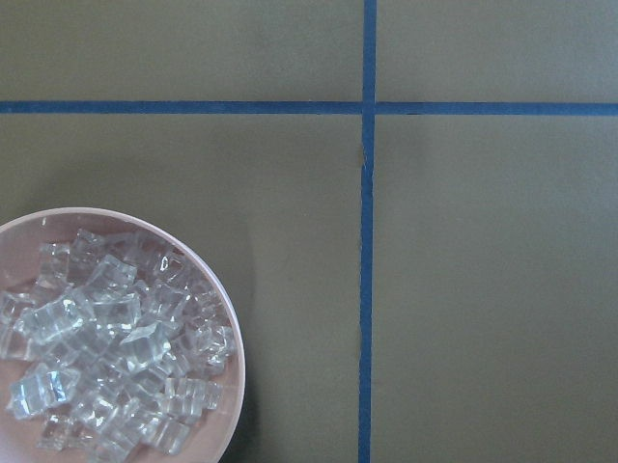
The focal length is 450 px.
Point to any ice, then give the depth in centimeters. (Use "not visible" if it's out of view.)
(106, 346), 30 centimeters
